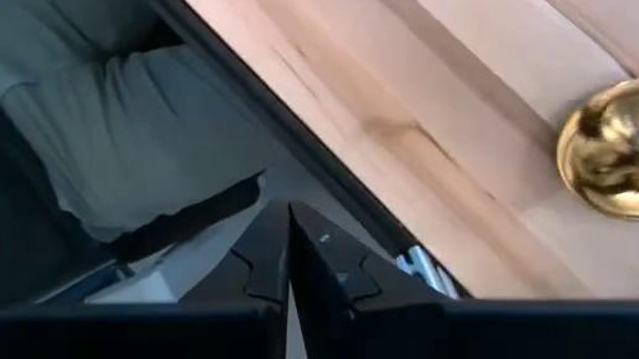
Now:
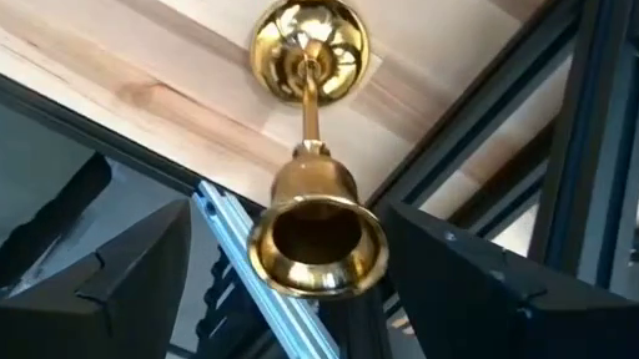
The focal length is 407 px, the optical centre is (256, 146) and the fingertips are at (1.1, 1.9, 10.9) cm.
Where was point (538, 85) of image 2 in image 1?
out of view
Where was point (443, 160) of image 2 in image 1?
out of view
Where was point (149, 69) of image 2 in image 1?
[415, 111]
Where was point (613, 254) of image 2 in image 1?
out of view
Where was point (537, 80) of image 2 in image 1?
out of view
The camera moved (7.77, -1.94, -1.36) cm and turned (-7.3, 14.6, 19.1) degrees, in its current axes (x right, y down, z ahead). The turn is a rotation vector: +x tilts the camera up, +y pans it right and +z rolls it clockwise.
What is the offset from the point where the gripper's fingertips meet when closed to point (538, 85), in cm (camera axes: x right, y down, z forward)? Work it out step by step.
In image 1: out of view, so can't triangulate
Depth ~ 18.9 cm
Right of the camera ~ 13.3 cm
Down from the camera ~ -2.9 cm
From the fingertips = (right, down, depth) - fingertips = (13.3, -2.9, 18.9) - (1.1, 1.9, 10.9) = (12.2, -4.8, 8.0) cm
Between the fingers? no
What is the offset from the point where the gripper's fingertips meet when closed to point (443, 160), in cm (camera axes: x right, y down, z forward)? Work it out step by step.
In image 1: out of view, so can't triangulate
Depth ~ 21.8 cm
Right of the camera = (x - centre x) * depth / focal length = (443 - 256) * 21.8 / 407 = 10.0 cm
Down from the camera = (y - centre y) * depth / focal length = (160 - 146) * 21.8 / 407 = 0.7 cm
From the fingertips = (right, down, depth) - fingertips = (10.0, 0.7, 21.8) - (1.1, 1.9, 10.9) = (8.9, -1.2, 10.9) cm
Between the fingers? no
